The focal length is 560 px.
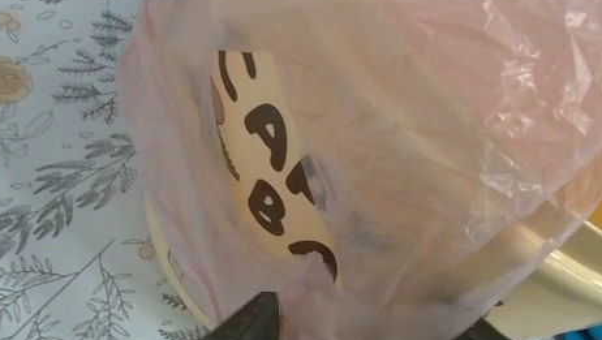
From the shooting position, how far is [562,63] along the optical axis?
0.105 m

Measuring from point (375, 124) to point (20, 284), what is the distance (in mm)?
245

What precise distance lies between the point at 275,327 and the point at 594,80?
9.0 centimetres

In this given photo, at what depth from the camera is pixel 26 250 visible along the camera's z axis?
0.982 ft

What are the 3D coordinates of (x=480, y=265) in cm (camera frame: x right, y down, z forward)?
(3.6, 1.9, 10.7)

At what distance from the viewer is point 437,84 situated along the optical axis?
0.105m

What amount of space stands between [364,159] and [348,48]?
0.073 feet

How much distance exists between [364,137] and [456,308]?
41mm

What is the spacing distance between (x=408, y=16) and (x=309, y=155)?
0.039 m

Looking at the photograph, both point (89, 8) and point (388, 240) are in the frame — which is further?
point (89, 8)

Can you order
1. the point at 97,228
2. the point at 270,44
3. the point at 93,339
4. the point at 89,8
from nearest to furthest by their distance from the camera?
the point at 270,44 → the point at 93,339 → the point at 97,228 → the point at 89,8

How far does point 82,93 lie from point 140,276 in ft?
0.380

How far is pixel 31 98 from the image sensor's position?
1.107 ft

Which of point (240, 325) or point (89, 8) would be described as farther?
point (89, 8)

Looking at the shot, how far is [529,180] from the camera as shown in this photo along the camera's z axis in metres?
0.102

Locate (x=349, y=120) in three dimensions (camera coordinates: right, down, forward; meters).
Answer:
(0.010, -0.010, 0.117)

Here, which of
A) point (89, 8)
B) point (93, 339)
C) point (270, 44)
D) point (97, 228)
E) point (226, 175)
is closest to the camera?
point (270, 44)

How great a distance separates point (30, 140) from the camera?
0.327 m

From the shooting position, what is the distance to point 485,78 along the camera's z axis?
104mm

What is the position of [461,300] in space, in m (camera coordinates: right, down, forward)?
(0.033, 0.027, 0.112)

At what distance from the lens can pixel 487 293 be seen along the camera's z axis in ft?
0.360

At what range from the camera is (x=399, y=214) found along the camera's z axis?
11.4 cm

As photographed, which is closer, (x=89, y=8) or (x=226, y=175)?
(x=226, y=175)
